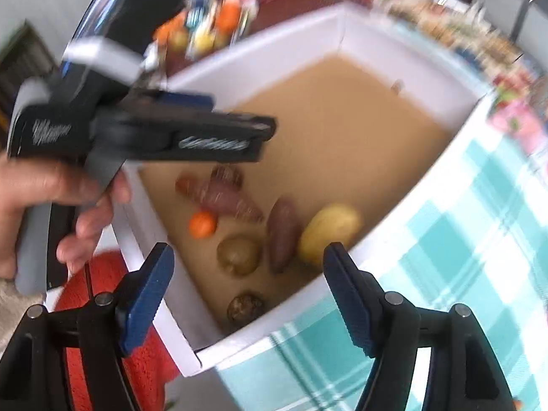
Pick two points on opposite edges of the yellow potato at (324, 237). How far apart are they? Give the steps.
Actual size ~ 7.3 cm
Endpoints: (303, 261), (353, 207)
Size in pixels = sqrt((353 - 303)**2 + (261 - 207)**2) = 74 px
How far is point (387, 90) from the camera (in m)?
0.380
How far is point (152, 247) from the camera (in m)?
0.246
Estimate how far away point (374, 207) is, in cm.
28.9
